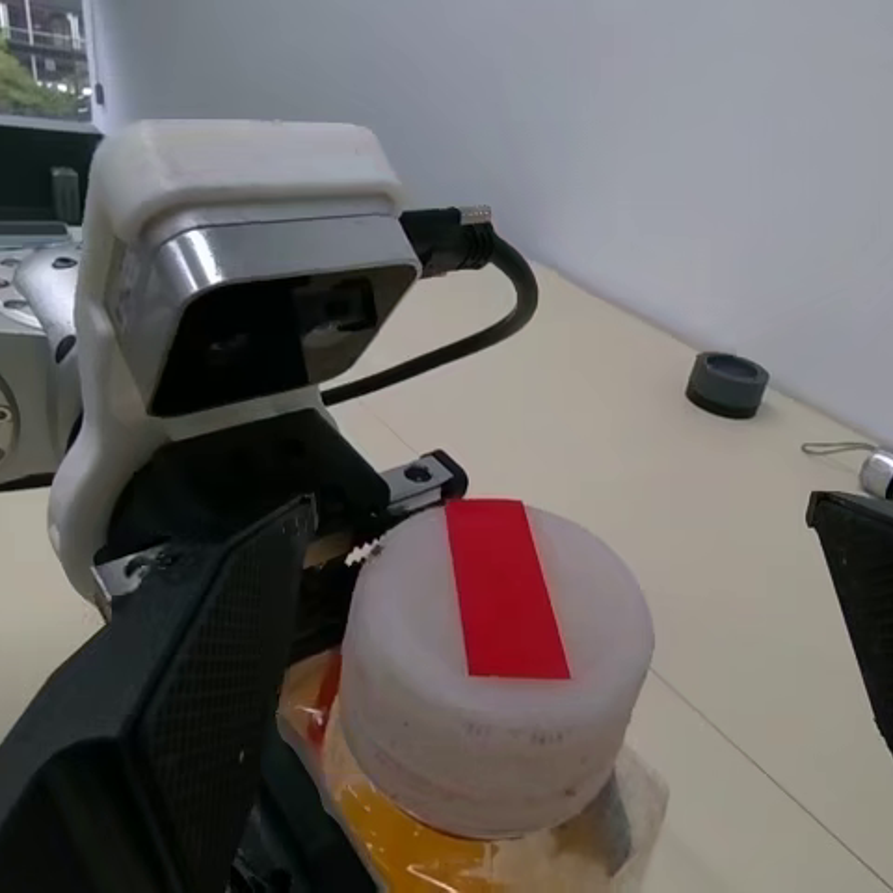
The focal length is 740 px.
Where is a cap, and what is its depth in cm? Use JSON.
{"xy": [495, 661], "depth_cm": 8.8}
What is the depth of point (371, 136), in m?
0.122
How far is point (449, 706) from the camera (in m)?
0.085
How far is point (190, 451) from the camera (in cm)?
14.7
